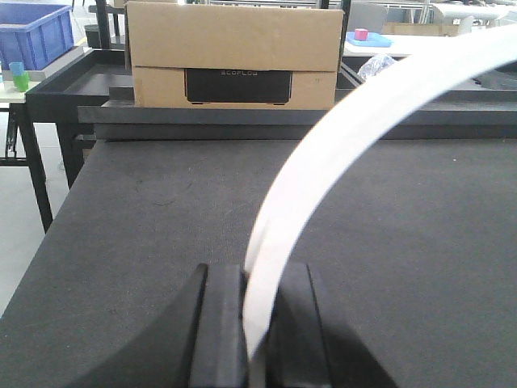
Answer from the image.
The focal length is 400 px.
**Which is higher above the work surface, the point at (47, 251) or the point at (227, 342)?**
the point at (227, 342)

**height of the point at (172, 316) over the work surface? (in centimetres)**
33.2 centimeters

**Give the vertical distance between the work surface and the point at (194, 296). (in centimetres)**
33.1 centimeters

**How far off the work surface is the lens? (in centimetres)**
40.0 centimeters

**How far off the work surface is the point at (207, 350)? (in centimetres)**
33.4 centimeters

